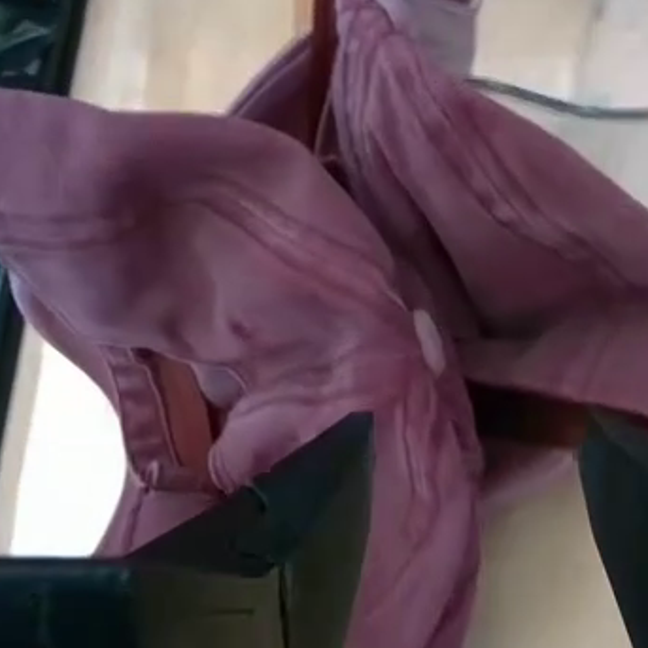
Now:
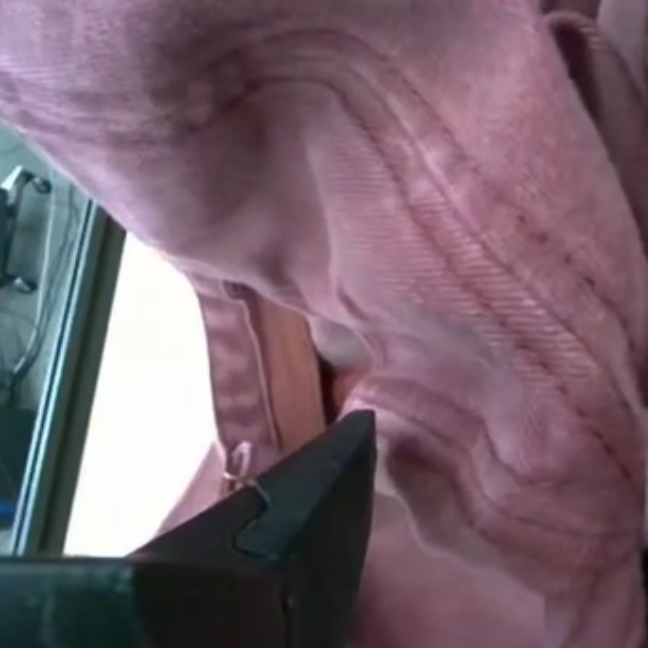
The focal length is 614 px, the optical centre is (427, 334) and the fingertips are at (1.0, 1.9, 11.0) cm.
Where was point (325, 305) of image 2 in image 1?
[210, 349]
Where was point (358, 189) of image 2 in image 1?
[228, 252]
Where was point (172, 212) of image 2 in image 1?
[103, 291]
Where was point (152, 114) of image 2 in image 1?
[98, 226]
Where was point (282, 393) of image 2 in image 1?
[180, 430]
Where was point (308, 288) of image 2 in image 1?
[197, 340]
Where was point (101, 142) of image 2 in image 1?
[61, 247]
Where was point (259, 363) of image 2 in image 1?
[161, 410]
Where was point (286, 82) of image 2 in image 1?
[176, 204]
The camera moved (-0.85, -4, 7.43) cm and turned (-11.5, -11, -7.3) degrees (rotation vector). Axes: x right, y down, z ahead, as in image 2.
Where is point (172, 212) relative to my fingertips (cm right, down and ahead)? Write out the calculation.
Same point in image 1: (103, 291)
Lens distortion: small
Corrected for the turn = (103, 291) rotated by (11.5, 11, 7.3) degrees = (247, 139)
Shift in x = 247 − 172 = 75 px
Pixels from centre = 247 − 427 = -180 px
Depth = (focal length × move right − pixels from centre × move ahead) ÷ shift = (614 × (-0.85) − (-180) × 7.43) ÷ 75 = (-521.9 − (-1337.4)) ÷ 75 = 815.5 ÷ 75 = 10.9 cm
Right of the camera = (x − centre x) × depth ÷ focal length = (172 − 427) × 10.9 ÷ 614 = -4.5 cm
Down from the camera = (y − centre y) × depth ÷ focal length = (212 − 334) × 10.9 ÷ 614 = -2.2 cm
Offset = (right, down, depth) − fingertips = (-4.5, -2.2, 10.9) − (1.0, 1.9, 11.0) = (-5.5, -4.1, -0.1) cm
Between the fingers? no
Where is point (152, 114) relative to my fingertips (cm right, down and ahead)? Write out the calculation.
Same point in image 1: (98, 226)
Lens distortion: small
Corrected for the turn = (98, 226) rotated by (11.5, 11, 7.3) degrees = (245, 73)
Shift in x = 245 − 152 = 93 px
Pixels from centre = 245 − 427 = -182 px
Depth = (focal length × move right − pixels from centre × move ahead) ÷ shift = (614 × (-0.85) − (-182) × 7.43) ÷ 93 = (-521.9 − (-1352.26)) ÷ 93 = 830.36 ÷ 93 = 8.9 cm
Right of the camera = (x − centre x) × depth ÷ focal length = (152 − 427) × 8.9 ÷ 614 = -4.0 cm
Down from the camera = (y − centre y) × depth ÷ focal length = (114 − 334) × 8.9 ÷ 614 = -3.2 cm
Offset = (right, down, depth) − fingertips = (-4.0, -3.2, 8.9) − (1.0, 1.9, 11.0) = (-5.0, -5.1, -2.1) cm
Between the fingers? no
